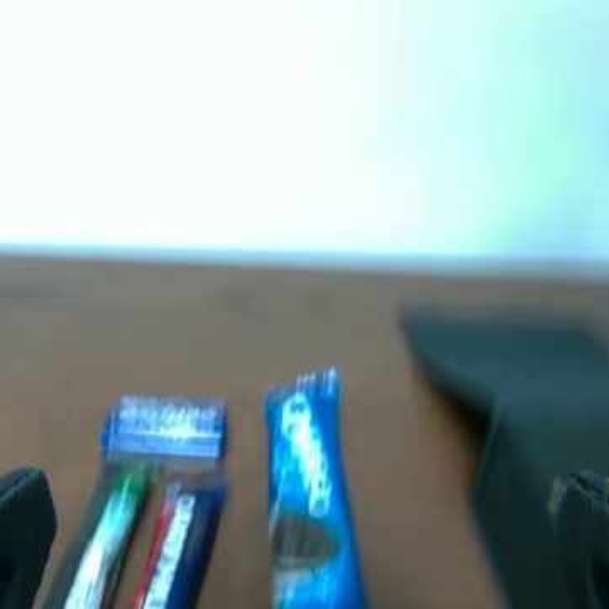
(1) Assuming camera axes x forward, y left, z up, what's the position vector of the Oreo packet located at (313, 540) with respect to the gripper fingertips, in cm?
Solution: (16.9, -0.7, -7.9)
